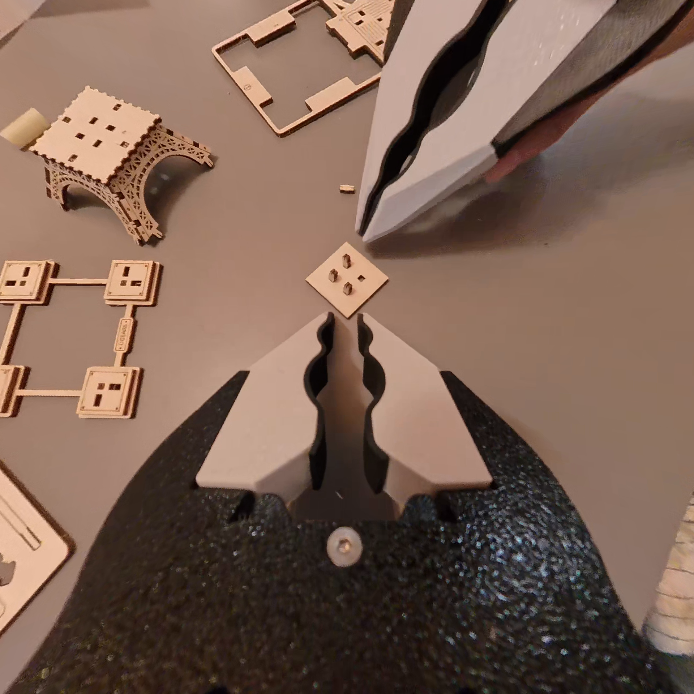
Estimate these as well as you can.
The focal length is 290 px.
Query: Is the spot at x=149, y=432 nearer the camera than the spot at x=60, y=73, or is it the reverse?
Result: The spot at x=149, y=432
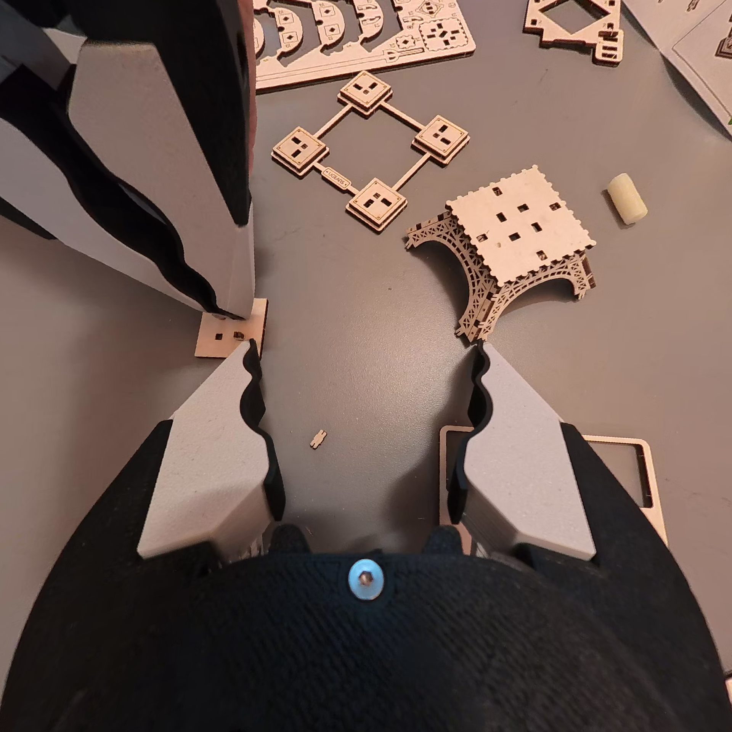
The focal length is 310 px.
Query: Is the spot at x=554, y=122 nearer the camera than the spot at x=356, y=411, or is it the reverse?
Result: The spot at x=356, y=411
